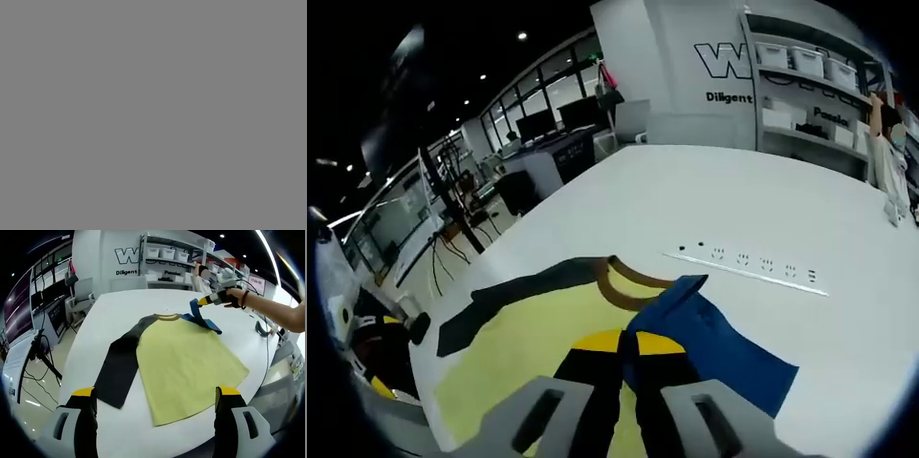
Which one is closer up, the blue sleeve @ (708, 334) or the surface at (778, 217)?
blue sleeve @ (708, 334)
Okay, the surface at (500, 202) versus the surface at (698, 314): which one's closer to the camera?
surface at (698, 314)
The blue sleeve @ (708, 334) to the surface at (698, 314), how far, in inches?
1.0
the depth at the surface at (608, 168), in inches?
27.8
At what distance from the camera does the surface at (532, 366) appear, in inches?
8.3
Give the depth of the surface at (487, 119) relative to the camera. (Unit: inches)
170.1
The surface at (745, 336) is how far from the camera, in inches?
7.3
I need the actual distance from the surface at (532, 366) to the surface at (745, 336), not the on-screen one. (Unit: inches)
10.7
